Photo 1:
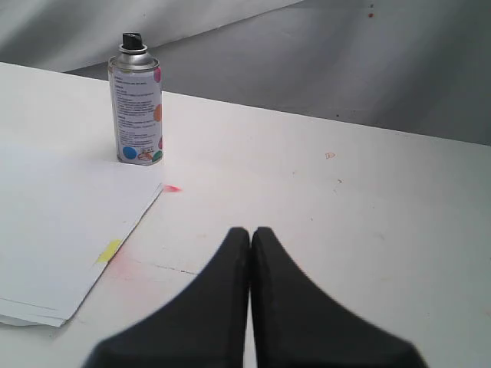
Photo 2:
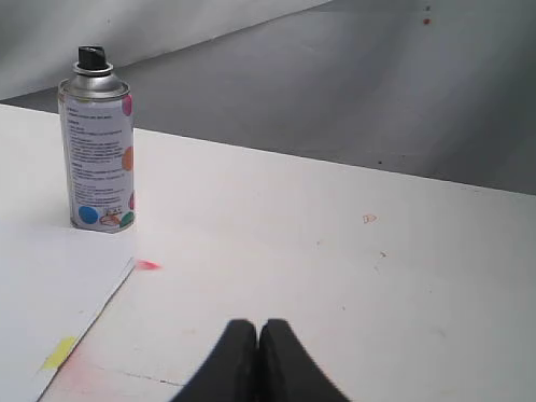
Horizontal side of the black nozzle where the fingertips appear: right
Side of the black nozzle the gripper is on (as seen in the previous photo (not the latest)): right
